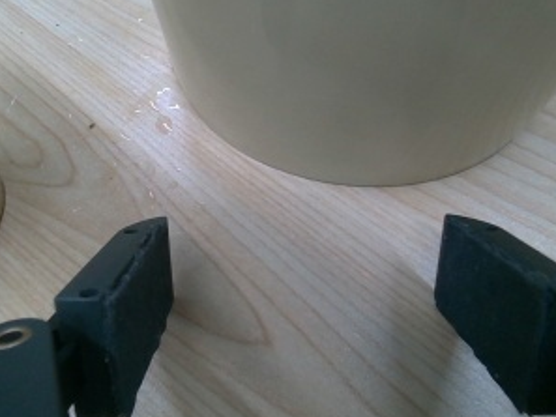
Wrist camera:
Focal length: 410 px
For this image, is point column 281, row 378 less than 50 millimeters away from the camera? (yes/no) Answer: No.
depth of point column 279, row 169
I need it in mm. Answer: 124 millimeters.
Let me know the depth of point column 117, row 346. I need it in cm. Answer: 6.0 centimeters.
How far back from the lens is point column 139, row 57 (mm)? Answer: 151 millimeters.
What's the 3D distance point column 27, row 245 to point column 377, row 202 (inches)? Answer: 3.9 inches.
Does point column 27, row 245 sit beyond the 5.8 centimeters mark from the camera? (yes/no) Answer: Yes.
